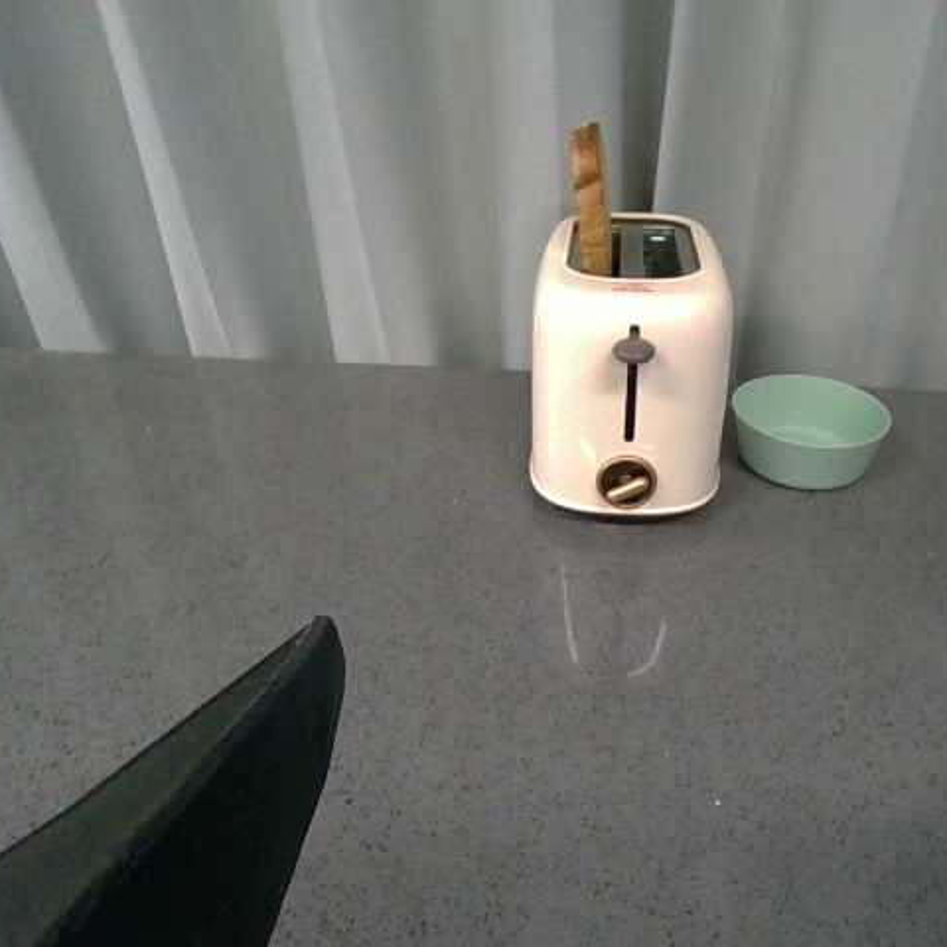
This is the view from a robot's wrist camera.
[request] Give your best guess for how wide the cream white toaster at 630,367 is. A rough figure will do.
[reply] about 123 millimetres
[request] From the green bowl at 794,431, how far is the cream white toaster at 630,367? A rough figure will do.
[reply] about 252 millimetres
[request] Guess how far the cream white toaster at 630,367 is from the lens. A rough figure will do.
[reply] about 479 millimetres
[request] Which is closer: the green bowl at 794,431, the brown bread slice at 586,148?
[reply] the brown bread slice
